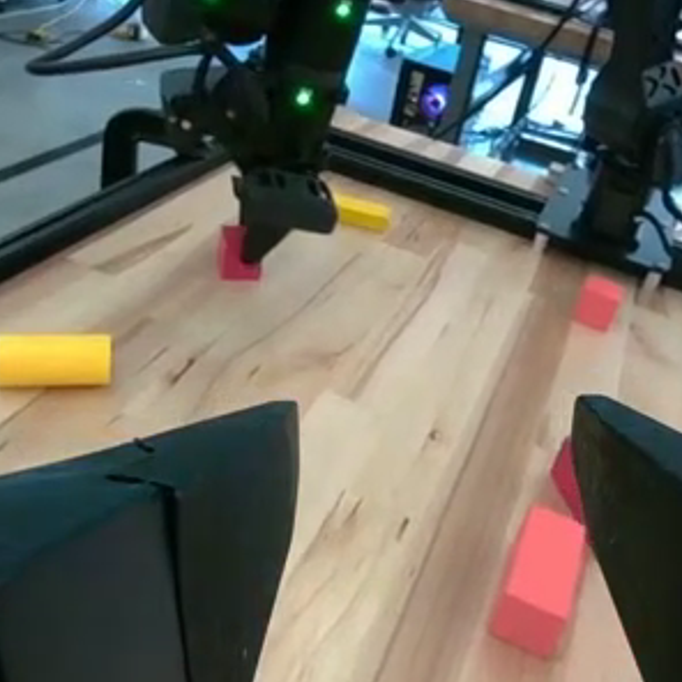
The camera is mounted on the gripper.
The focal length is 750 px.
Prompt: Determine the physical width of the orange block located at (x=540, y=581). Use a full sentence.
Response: The orange block located at (x=540, y=581) is roughly 32 mm across.

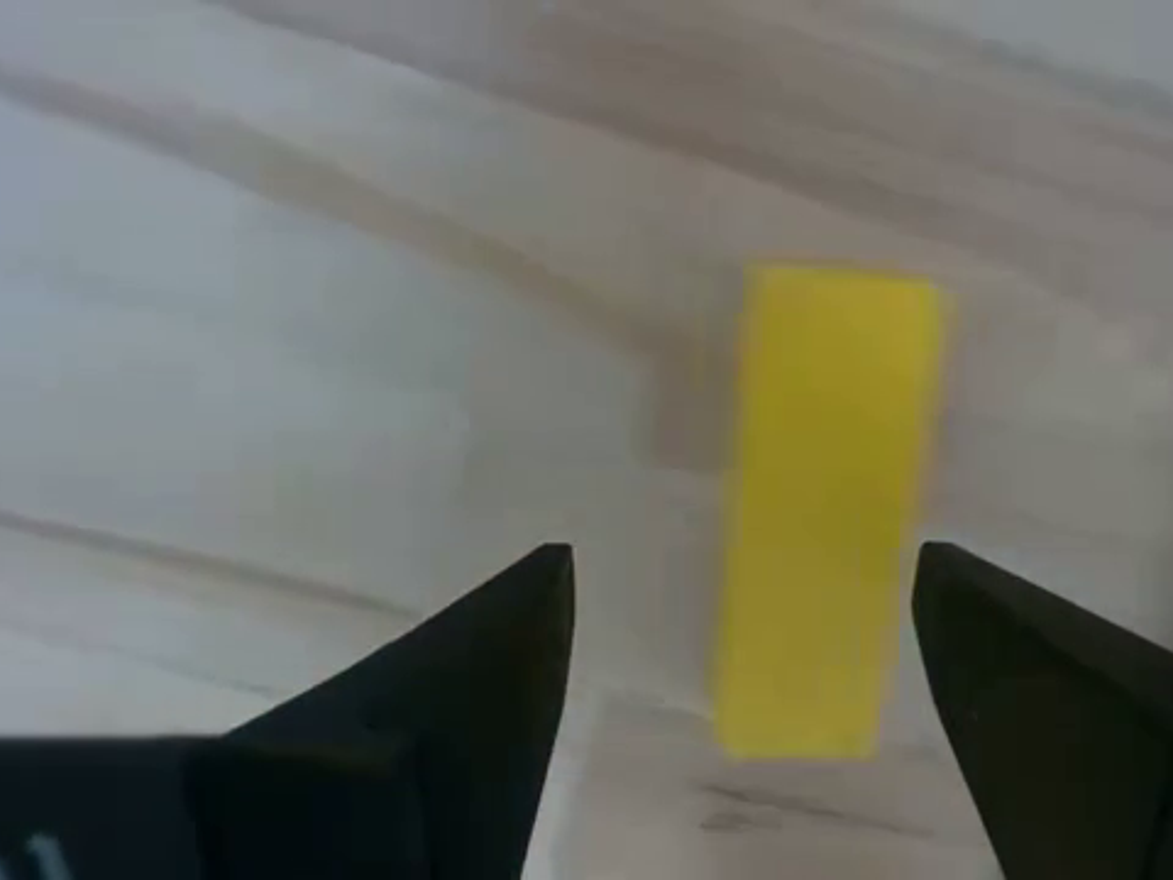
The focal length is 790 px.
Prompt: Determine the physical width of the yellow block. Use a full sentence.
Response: The yellow block is roughly 30 mm across.

